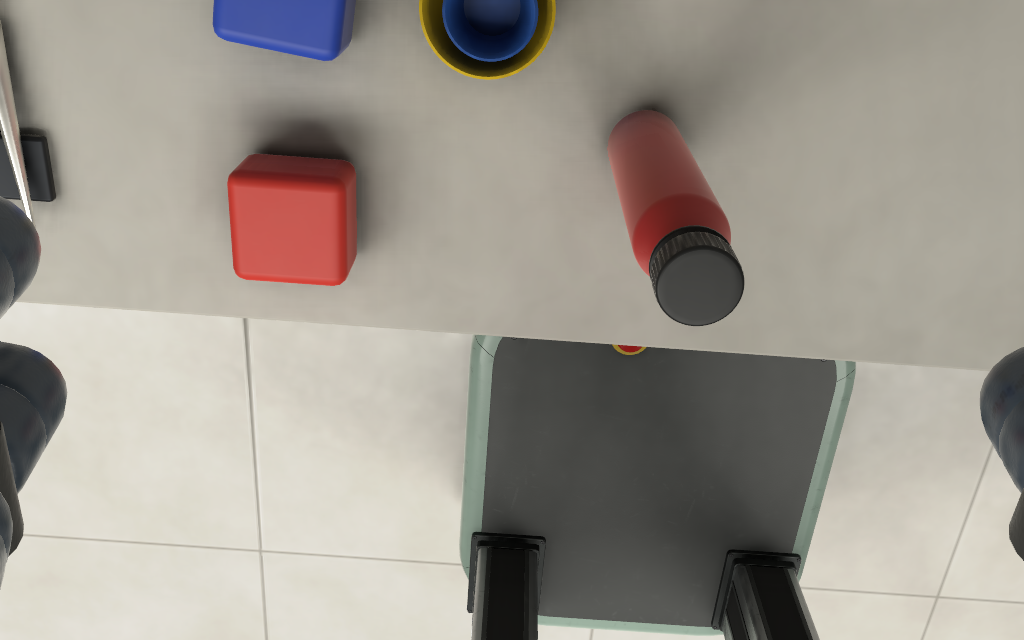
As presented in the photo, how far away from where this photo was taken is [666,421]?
115.6cm

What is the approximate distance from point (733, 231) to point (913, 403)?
3.823ft

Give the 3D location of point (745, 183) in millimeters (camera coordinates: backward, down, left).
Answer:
(-406, -61, -104)

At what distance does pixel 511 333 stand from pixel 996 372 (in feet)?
1.06

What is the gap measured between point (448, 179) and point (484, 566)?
2.883ft

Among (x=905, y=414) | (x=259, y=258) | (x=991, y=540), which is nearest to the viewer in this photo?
(x=259, y=258)

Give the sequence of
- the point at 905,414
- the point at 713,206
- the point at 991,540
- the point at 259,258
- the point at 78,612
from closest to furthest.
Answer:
1. the point at 713,206
2. the point at 259,258
3. the point at 905,414
4. the point at 991,540
5. the point at 78,612

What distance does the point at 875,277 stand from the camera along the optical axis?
0.42m

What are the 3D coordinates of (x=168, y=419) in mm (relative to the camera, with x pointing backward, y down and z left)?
(-1481, 162, 558)

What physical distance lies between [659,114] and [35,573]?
164.0cm

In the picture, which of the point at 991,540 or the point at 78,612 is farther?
the point at 78,612

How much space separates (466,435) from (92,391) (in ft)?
2.20

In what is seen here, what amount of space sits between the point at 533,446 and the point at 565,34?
847 millimetres

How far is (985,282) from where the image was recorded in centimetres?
42.5

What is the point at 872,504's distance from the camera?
1.53 meters

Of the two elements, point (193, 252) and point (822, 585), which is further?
point (822, 585)

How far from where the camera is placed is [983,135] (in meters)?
0.39

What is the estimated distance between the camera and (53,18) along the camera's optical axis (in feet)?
1.25

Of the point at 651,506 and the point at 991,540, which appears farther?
the point at 991,540

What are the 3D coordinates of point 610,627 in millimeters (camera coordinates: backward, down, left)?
(-1318, 444, -142)

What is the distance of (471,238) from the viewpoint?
0.42 metres

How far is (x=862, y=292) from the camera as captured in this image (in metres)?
0.43

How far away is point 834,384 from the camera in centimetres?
112.7
